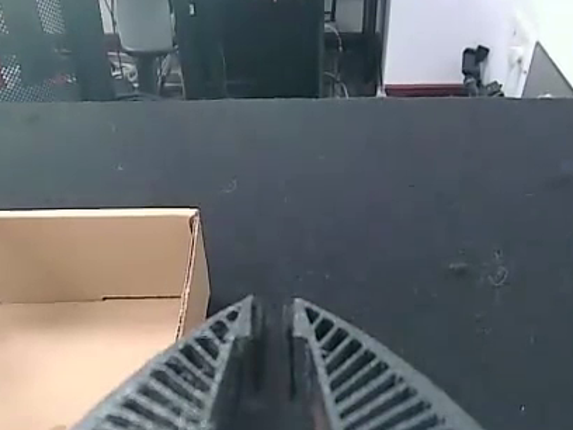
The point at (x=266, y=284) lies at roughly thirty centimetres from the camera.
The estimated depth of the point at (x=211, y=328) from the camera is thirteen centimetres.
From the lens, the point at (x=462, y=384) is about twenty-five centimetres away.
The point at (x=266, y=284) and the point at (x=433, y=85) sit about one hundred twenty-five centimetres from each other.
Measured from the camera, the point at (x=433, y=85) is one hundred forty-six centimetres away.
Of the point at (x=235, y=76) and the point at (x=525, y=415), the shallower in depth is the point at (x=525, y=415).
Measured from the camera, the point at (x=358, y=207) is thirty-four centimetres away.
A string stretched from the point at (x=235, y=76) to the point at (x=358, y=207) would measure one hundred nine centimetres.
